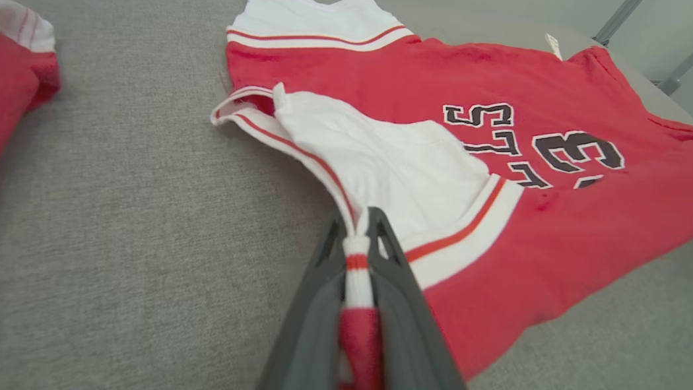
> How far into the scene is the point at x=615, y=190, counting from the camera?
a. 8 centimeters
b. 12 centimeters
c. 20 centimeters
c
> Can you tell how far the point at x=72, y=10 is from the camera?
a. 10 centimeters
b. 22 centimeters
b
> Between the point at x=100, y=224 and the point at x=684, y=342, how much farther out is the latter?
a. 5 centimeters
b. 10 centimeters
a
